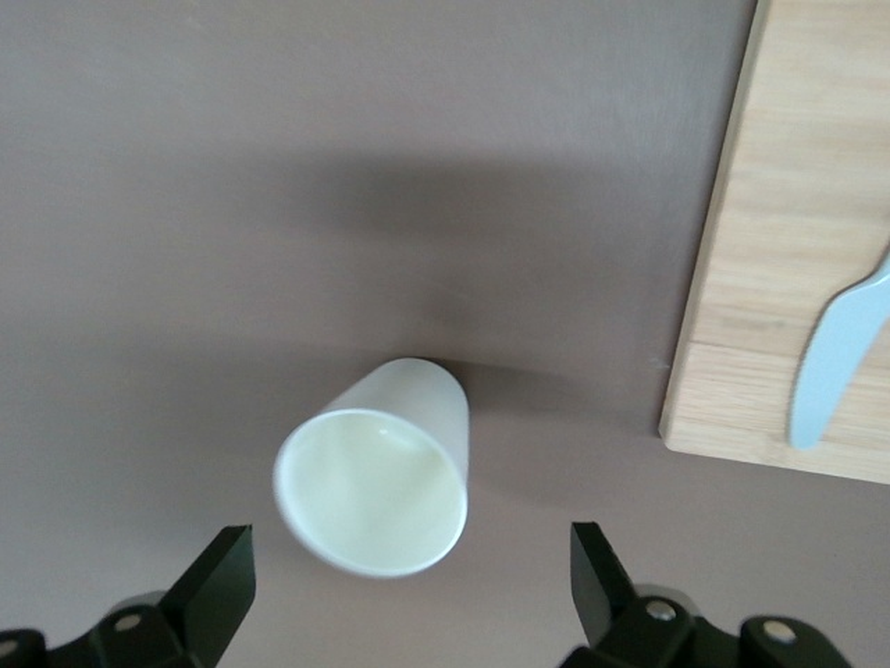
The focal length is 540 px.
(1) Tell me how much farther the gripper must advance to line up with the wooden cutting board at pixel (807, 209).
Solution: 2.2 inches
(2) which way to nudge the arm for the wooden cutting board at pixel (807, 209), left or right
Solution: right
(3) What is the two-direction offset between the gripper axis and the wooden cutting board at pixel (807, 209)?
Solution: right by 6.0 inches, up by 4.1 inches
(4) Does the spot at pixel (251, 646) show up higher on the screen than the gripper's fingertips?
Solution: no
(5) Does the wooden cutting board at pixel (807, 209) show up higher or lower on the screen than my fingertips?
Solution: higher
